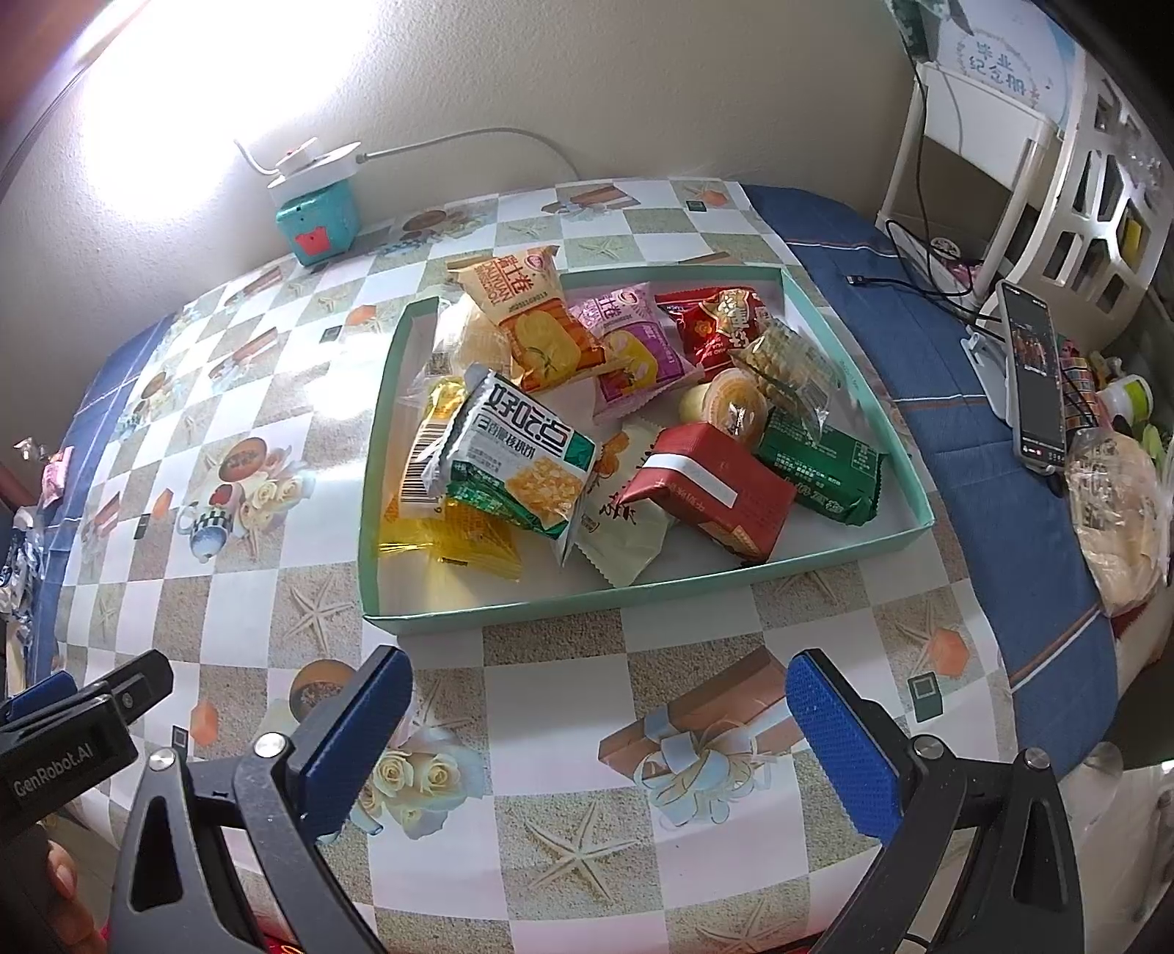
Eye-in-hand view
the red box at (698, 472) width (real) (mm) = 43
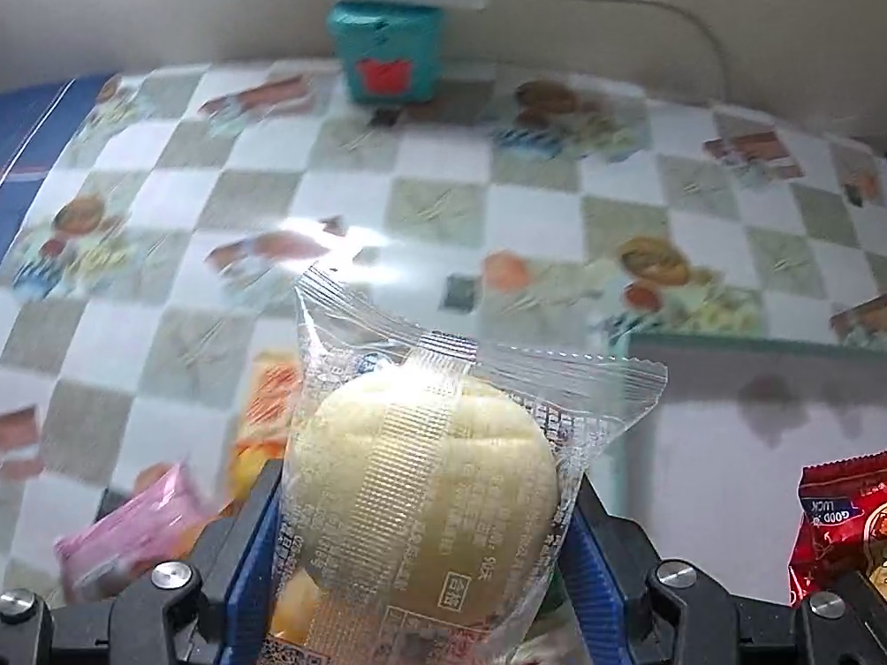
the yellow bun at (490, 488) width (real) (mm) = 49
